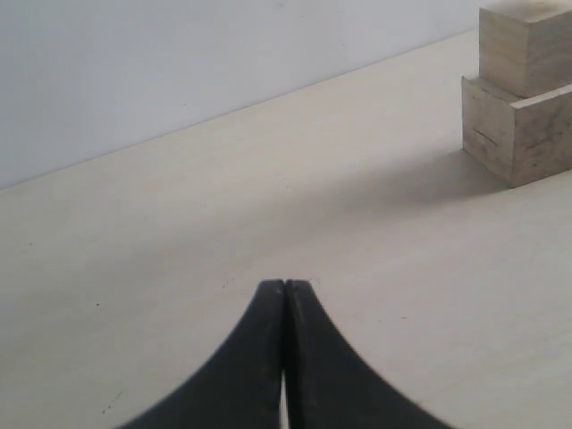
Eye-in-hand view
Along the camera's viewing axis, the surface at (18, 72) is 57.0 centimetres out.
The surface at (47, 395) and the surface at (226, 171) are 28.8 centimetres apart.
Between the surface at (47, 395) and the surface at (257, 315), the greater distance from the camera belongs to the surface at (47, 395).
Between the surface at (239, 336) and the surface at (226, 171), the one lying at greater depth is the surface at (226, 171).
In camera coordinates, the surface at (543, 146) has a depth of 36.9 centimetres.
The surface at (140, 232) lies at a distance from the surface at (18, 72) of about 28.8 centimetres.
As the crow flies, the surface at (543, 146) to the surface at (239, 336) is 36.8 centimetres.
